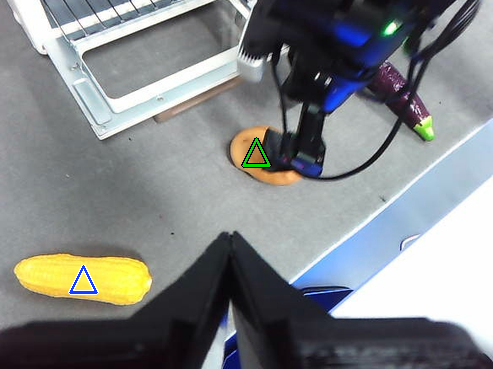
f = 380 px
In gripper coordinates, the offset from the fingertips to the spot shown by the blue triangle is 14cm left, 16cm down and 21cm forward.
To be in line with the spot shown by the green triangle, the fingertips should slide 3cm right.
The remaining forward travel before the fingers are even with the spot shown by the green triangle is 34cm.
